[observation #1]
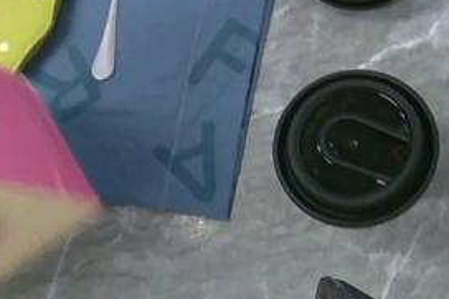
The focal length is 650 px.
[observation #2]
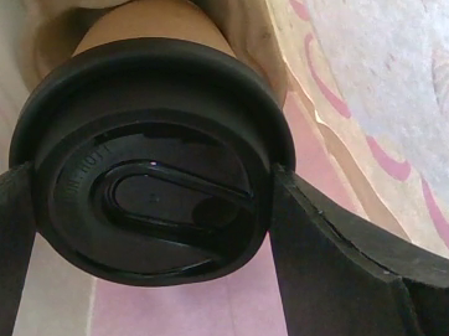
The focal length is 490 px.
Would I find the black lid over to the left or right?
left
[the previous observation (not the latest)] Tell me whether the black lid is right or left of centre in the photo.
right
